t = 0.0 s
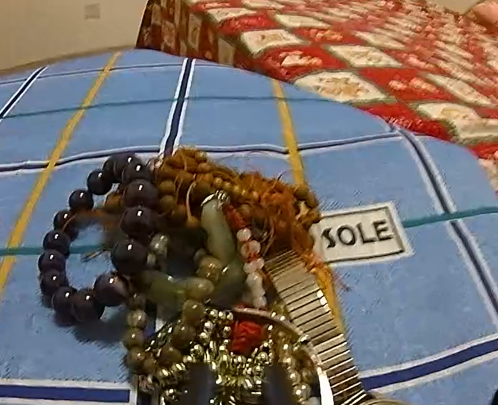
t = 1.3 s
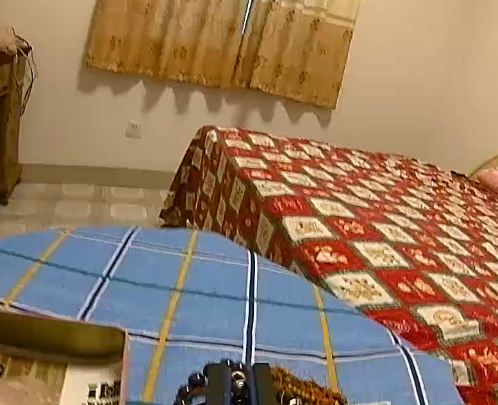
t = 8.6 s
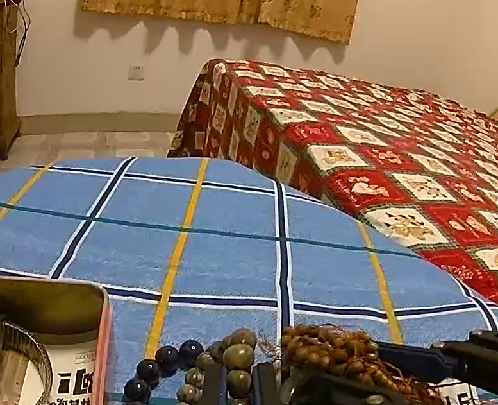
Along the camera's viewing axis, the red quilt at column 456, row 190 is 546 mm out.
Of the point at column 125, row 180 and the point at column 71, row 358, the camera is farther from the point at column 125, row 180.
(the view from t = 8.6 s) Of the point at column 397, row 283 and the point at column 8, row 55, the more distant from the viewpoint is the point at column 8, row 55.
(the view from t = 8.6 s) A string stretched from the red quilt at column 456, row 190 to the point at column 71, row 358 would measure 558 mm.
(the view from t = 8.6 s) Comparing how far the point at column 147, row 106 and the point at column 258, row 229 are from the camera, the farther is the point at column 147, row 106.
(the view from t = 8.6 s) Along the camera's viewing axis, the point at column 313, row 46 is 2209 mm out.
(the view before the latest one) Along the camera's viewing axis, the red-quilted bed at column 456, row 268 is 667 mm out.
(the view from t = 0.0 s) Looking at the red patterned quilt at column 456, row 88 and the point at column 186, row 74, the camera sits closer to the point at column 186, row 74.
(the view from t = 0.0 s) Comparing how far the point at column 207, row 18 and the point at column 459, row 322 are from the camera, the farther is the point at column 207, row 18.
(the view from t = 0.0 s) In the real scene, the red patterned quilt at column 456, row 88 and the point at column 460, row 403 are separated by 450 mm, point to point.
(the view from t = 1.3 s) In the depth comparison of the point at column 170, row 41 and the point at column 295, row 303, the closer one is the point at column 295, row 303.
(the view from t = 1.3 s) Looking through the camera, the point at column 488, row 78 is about 2281 mm away.
